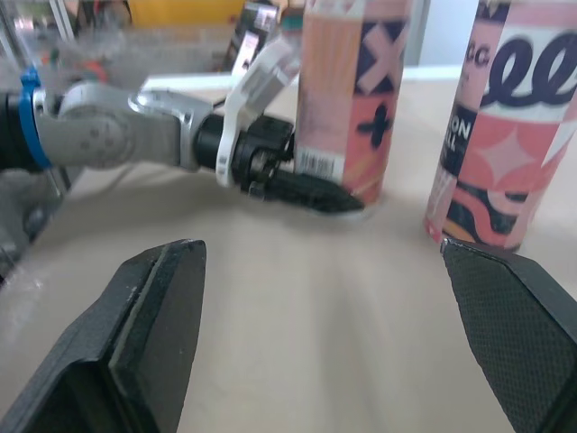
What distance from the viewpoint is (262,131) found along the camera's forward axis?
27.5cm

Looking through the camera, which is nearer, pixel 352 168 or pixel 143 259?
pixel 143 259

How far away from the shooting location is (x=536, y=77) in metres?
0.18

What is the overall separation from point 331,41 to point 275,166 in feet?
0.32

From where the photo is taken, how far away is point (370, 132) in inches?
9.78

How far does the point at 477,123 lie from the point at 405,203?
0.310ft

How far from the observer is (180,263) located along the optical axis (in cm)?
7.7

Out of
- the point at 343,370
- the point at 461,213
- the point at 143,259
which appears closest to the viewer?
the point at 143,259

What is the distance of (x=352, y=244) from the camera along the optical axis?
247 millimetres

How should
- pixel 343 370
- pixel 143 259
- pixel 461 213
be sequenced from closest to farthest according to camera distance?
pixel 143 259 → pixel 343 370 → pixel 461 213

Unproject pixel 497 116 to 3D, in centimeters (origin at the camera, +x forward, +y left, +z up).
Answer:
(19.9, -11.7, 5.7)

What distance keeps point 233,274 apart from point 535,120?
19.3 centimetres

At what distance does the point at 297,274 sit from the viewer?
0.731 ft

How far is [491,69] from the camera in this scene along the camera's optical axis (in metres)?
0.19

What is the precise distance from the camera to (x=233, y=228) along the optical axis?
0.845ft

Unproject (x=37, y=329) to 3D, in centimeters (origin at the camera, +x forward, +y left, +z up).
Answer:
(19.3, 14.0, -6.2)

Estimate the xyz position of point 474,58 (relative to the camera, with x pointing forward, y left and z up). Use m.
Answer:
(0.200, -0.105, 0.091)

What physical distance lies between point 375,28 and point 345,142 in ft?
0.24

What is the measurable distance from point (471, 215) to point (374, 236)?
65 mm

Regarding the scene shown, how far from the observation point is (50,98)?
0.26 m

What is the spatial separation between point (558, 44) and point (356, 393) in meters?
0.19

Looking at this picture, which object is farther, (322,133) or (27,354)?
(322,133)

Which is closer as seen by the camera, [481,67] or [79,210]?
[481,67]
